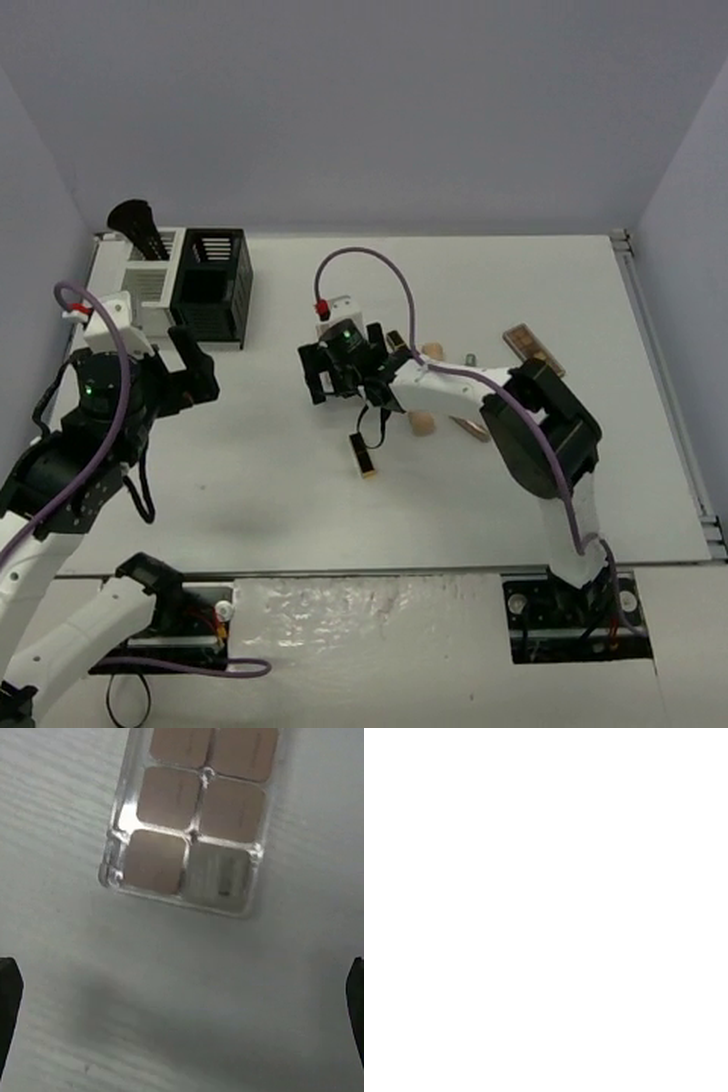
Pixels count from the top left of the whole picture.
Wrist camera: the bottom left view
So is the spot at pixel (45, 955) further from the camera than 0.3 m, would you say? No.
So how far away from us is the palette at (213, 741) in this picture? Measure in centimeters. 17.9 cm.
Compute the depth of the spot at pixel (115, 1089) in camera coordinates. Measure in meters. 0.195 m.
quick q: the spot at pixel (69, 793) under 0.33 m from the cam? Yes.
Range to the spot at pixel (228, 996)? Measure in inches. 7.5 in.
